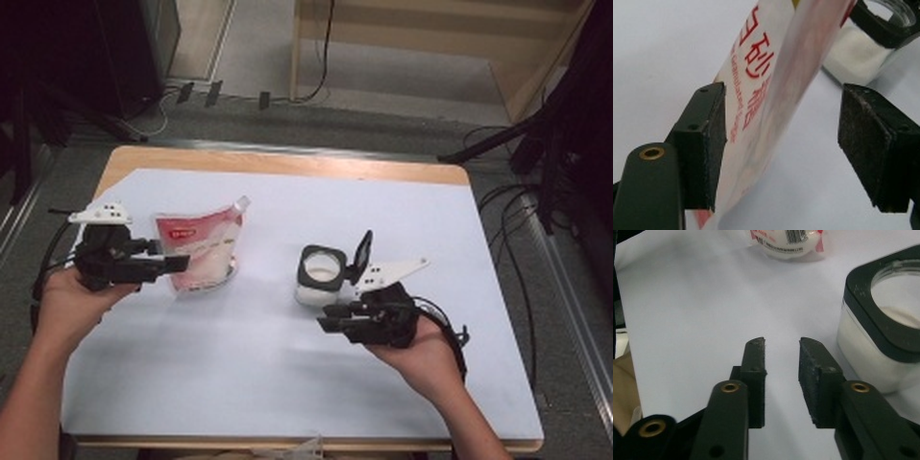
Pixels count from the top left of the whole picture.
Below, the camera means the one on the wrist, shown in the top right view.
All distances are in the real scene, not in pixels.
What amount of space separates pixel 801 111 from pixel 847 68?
0.066 meters

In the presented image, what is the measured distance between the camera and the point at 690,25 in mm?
287

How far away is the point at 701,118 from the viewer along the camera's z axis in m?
0.081

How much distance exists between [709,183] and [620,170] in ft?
0.458

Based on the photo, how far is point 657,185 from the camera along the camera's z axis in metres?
0.062

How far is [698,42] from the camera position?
0.277 meters

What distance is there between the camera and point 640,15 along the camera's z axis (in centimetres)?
27.3

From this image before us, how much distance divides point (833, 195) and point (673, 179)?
0.192 m

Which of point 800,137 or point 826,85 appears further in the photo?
point 826,85

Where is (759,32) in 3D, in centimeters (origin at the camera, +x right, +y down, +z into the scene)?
(-0.3, -4.1, 13.8)

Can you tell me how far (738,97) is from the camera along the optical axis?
0.475ft

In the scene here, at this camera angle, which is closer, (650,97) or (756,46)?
(756,46)

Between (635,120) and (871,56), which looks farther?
(871,56)

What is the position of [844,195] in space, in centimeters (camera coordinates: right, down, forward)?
(6.3, 6.5, 23.6)

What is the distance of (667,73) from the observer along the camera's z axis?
24.5 centimetres

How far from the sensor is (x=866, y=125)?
0.290ft

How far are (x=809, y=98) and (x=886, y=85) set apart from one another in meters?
0.106
